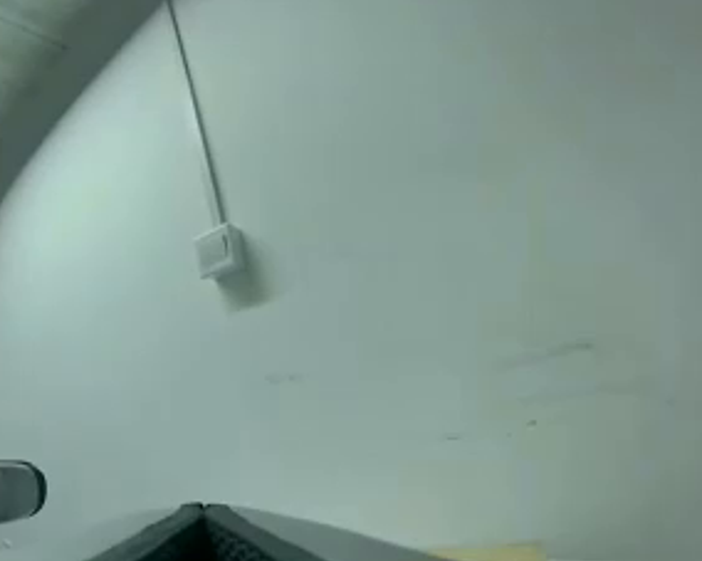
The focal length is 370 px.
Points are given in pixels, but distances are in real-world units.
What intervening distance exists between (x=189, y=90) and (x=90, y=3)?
955mm

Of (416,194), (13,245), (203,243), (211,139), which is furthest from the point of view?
(13,245)

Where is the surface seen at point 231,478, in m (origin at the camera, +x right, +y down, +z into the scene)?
(-0.228, 0.415, 0.688)

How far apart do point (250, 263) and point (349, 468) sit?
430mm

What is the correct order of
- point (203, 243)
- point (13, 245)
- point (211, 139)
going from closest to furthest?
point (203, 243), point (211, 139), point (13, 245)

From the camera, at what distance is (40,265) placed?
1.089 m

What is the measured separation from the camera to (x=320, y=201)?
69.6 centimetres

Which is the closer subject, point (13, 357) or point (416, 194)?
point (416, 194)

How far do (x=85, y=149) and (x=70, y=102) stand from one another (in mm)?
323

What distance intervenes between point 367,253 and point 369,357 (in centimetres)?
17.2

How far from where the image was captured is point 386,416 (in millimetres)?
608

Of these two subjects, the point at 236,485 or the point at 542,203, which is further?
the point at 236,485

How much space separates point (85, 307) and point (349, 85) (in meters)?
0.950

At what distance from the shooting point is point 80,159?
1035 millimetres

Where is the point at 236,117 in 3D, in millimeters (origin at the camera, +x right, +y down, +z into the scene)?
(-234, -371, 790)

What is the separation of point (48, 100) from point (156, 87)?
84.9 cm

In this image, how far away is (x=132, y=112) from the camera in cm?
94.6

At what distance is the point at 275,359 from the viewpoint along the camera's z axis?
2.258 feet

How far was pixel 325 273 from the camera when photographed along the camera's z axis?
678 mm

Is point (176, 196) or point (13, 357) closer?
point (176, 196)

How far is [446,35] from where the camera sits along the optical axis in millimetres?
647

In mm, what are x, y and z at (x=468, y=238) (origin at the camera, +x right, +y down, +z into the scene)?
(179, -64, 603)

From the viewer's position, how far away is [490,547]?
17.86 inches
